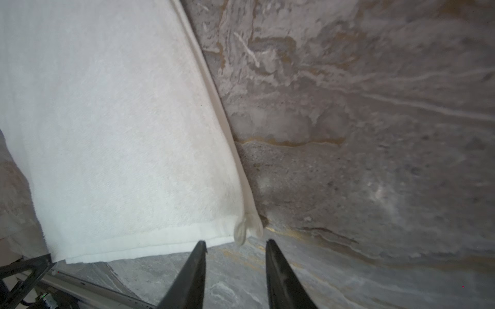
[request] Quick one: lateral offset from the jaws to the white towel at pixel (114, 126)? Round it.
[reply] left 9 cm
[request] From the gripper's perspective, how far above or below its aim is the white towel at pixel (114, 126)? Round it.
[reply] up 4 cm
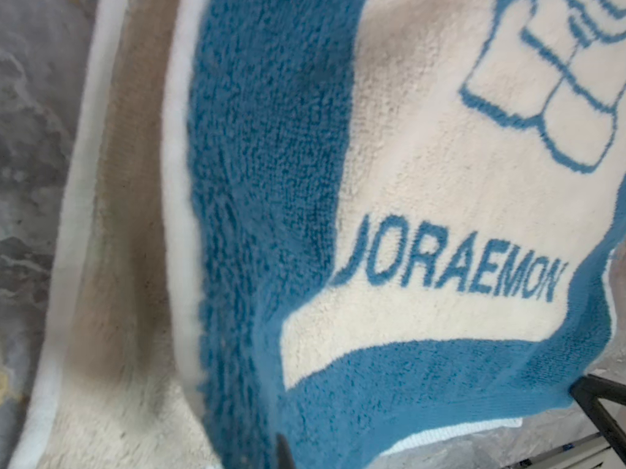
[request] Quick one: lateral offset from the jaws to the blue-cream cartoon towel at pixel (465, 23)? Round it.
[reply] right 6 cm
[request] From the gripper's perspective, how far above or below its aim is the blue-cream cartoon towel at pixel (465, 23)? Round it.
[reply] up 8 cm
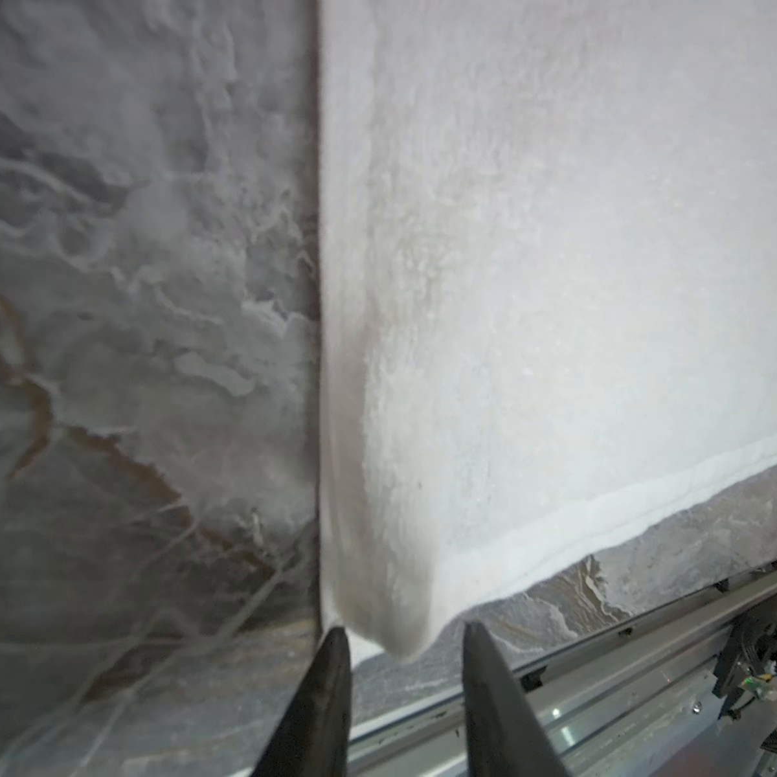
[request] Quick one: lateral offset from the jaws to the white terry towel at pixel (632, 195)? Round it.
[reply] right 6 cm
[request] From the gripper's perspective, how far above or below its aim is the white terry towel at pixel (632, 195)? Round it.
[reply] up 8 cm
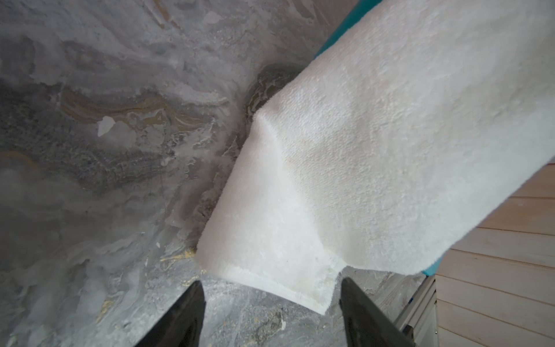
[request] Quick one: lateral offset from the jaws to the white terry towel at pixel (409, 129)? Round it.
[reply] right 9 cm
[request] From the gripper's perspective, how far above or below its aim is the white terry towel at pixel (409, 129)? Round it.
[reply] up 6 cm
